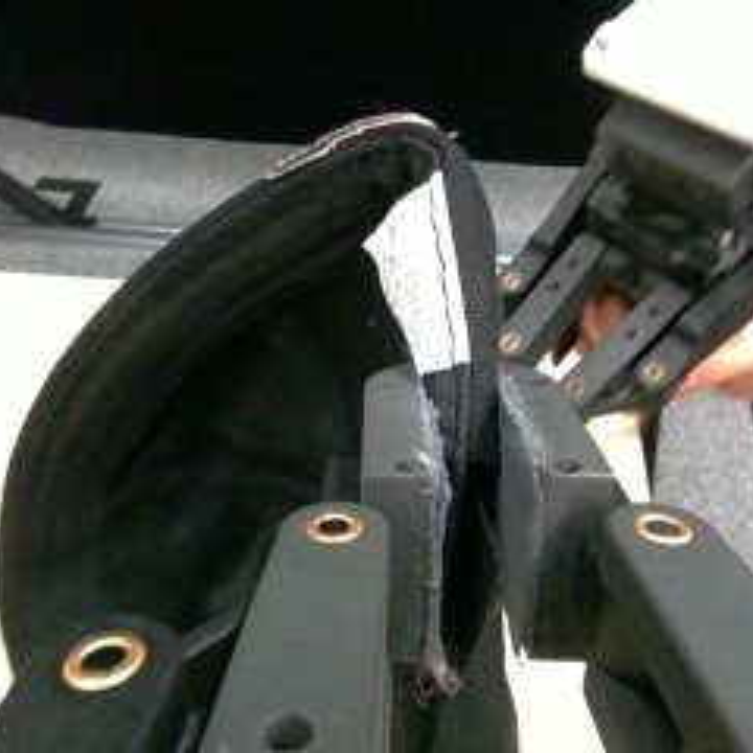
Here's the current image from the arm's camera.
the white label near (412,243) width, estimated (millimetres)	11
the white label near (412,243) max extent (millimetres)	27
